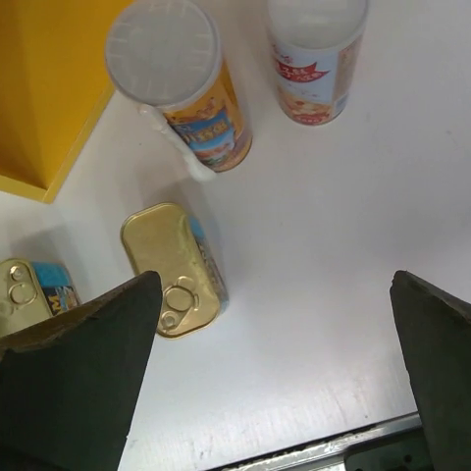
Would a 0.04 m forward shift leave the gripper's fingertips short of the tin located at (164, 240)? Return a boolean. -> True
which way must the tin located at (164, 240) travel sideways to end up centred in the photo? -> right
With fingertips that can travel 0.27 m in a straight line, would the gripper manage to reach the slim can located at (169, 68)? Return a boolean. -> True
